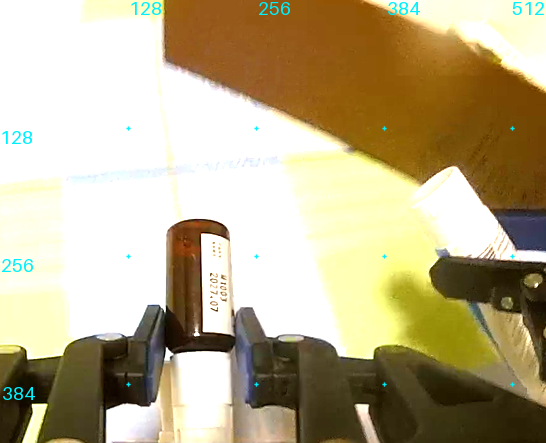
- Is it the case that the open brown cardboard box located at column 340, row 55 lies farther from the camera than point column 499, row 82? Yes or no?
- Yes.
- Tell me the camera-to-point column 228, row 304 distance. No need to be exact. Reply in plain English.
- About 15 cm.
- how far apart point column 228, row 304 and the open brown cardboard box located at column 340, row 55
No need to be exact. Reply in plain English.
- Looks like 19 cm.
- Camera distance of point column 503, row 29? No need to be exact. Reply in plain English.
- That's 43 cm.
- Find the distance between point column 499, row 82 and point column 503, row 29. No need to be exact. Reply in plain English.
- Estimated: 25 cm.
